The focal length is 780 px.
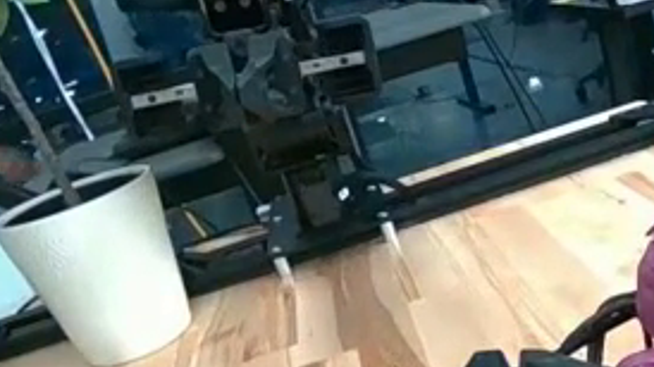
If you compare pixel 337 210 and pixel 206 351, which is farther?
pixel 337 210

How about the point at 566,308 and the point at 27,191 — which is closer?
the point at 566,308

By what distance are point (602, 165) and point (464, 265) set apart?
218 millimetres

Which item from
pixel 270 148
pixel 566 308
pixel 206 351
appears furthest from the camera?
pixel 270 148

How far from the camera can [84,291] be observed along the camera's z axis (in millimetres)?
634

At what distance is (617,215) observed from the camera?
24.21 inches

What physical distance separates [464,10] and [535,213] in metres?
0.592

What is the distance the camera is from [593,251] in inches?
22.29

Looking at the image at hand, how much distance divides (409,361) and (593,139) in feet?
1.358

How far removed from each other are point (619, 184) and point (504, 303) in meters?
0.219

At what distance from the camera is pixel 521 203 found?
71.5cm

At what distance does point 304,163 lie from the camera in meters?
0.759

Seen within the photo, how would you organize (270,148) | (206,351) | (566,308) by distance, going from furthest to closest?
(270,148)
(206,351)
(566,308)

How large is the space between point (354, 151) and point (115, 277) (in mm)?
262

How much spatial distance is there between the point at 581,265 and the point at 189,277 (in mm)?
387

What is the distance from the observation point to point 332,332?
58.3 centimetres

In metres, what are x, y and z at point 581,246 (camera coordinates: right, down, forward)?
(0.200, 0.049, 0.582)

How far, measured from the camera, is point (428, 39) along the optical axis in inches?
44.47

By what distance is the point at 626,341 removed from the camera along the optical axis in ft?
1.422

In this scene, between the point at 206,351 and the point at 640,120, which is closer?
the point at 206,351

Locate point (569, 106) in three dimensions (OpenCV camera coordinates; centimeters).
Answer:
(129.9, -41.7, 402.2)

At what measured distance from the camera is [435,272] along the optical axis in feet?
2.056

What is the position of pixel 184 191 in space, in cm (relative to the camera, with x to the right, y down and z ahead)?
(-19.6, 1.4, 113.7)
